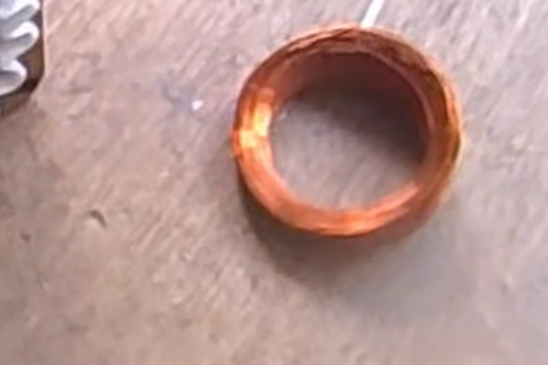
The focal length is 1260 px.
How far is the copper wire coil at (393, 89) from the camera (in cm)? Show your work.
Edges: (230, 133), (462, 133)
True size ≈ 5.4 cm
Apparent size = 462 - 230 = 232 px
Distance = focal length · true size / apparent size = 1260 · 5.4 / 232 = 29.3 cm
